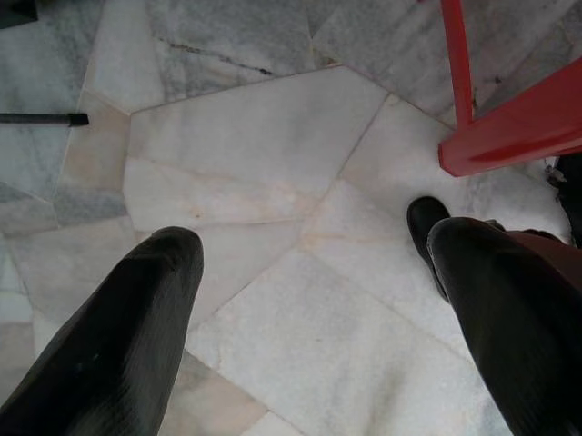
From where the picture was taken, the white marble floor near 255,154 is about 65.6 cm away.
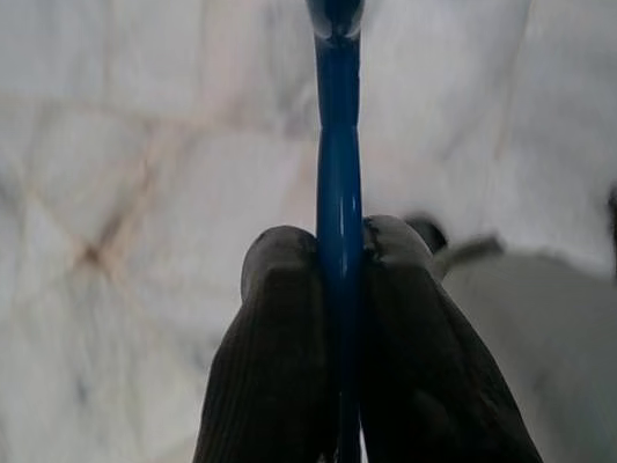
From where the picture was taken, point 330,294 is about 7.9 cm away.
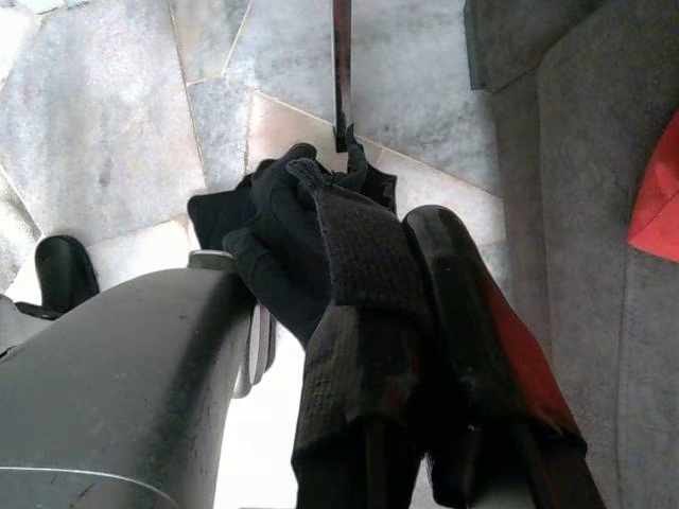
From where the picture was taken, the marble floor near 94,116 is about 59.2 cm away.
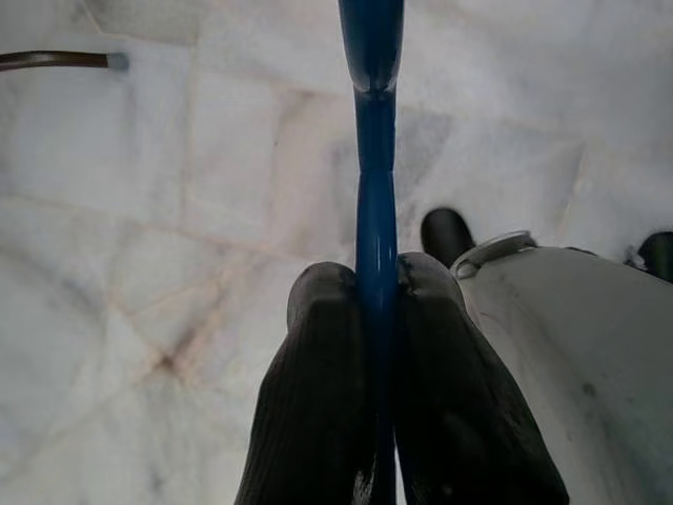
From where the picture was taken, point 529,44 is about 57.5 cm away.
